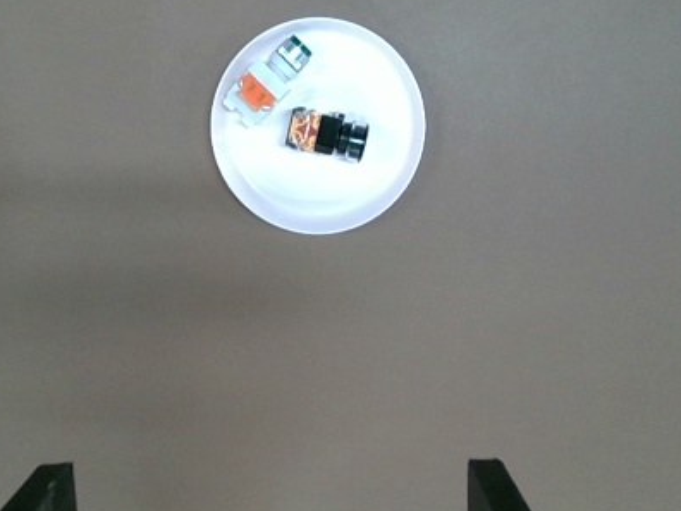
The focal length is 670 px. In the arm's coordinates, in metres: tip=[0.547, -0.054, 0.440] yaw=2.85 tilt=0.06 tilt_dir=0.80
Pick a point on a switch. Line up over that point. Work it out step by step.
Switch: pixel (325, 138)
Where the gripper would land: (311, 215)
Offset right in the image: about 0.014 m
Offset up in the image: about 0.069 m
Image right, in the arm's axes = (cos(yaw), sin(yaw)) = (cos(2.85), sin(2.85)) = (-0.958, 0.287)
Image up, in the arm's axes = (-sin(yaw), cos(yaw)) = (-0.287, -0.958)
Move = offset right * image right + offset up * image up = 0.014 * (-0.958, 0.287) + 0.069 * (-0.287, -0.958) = (-0.033, -0.062) m
Target = tip + move = (0.547, -0.054) + (-0.033, -0.062) = (0.514, -0.116) m
Length of the move = sqrt((-0.033)^2 + (-0.062)^2) = 0.070 m
Lined up to begin with (within 0.02 m)? 0.070 >= 0.02, so no
